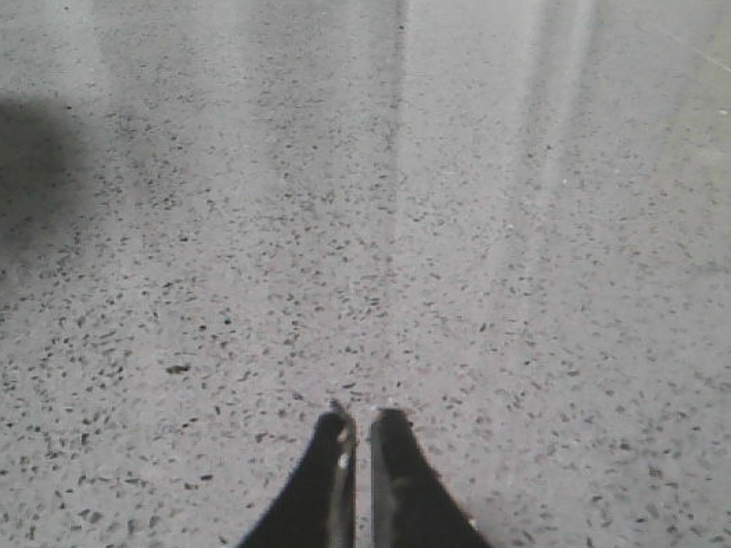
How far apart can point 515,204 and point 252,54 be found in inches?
8.15

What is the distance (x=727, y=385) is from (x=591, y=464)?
0.05 meters

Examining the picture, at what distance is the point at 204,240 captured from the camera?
0.778ft

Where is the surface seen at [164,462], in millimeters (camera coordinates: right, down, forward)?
(-48, 45, 160)

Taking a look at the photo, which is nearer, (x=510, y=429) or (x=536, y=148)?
(x=510, y=429)

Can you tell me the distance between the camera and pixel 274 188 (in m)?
0.27

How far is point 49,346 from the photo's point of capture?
0.19m

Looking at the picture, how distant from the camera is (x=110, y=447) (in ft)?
0.54

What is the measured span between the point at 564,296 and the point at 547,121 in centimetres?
13.7

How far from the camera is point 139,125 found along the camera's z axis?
31.2 centimetres

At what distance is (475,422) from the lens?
0.566ft

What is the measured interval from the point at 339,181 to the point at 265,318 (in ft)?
0.29

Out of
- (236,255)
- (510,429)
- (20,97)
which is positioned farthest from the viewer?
(20,97)

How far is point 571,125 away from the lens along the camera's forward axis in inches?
12.61

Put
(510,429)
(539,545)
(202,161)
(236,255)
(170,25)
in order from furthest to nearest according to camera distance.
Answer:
(170,25)
(202,161)
(236,255)
(510,429)
(539,545)

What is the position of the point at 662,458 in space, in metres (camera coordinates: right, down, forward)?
(0.071, 0.044, 0.165)

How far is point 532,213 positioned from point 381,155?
73 mm

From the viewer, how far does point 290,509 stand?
0.08 m

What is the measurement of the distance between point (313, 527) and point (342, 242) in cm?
16.5

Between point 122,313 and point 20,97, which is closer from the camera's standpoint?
point 122,313

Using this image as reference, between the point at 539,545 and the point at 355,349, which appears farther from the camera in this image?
the point at 355,349

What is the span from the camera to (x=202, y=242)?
0.24 m

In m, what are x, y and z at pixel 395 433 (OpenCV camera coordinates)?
(0.004, 0.024, 0.101)
